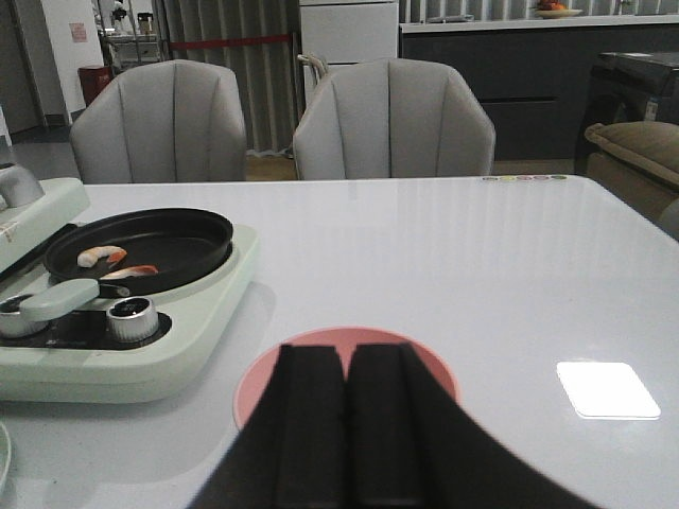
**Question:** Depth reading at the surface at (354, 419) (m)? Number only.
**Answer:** 0.088

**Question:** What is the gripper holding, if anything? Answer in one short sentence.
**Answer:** The gripper doesn't appear to be holding anything.

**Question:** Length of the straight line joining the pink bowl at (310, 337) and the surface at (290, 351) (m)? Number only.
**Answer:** 0.281

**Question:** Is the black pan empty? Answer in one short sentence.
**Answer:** No, there are pieces that look like shrimp in the pan.

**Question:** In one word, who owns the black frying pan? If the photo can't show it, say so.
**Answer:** Unknown

